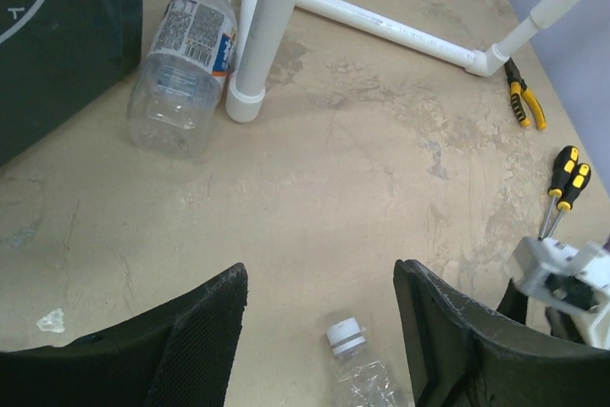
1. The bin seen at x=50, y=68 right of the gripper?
No
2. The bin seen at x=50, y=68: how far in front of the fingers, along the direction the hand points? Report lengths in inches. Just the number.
6.0
